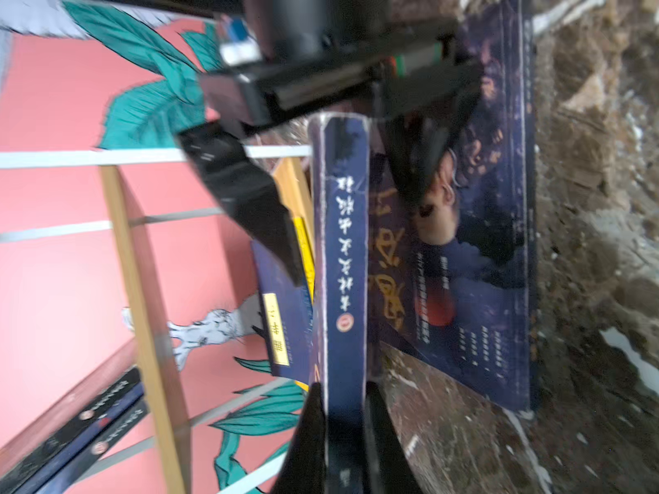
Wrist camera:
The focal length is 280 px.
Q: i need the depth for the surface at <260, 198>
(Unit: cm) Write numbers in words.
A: ten centimetres
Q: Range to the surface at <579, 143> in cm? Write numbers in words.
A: twelve centimetres
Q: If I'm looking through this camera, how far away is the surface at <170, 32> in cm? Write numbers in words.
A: sixty-four centimetres
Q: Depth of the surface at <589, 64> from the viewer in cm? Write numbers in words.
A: eleven centimetres
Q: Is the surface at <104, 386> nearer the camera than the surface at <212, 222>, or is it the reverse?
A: the surface at <104, 386>
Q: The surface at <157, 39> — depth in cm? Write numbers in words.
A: sixty-two centimetres
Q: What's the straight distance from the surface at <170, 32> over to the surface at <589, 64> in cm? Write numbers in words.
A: eighty centimetres
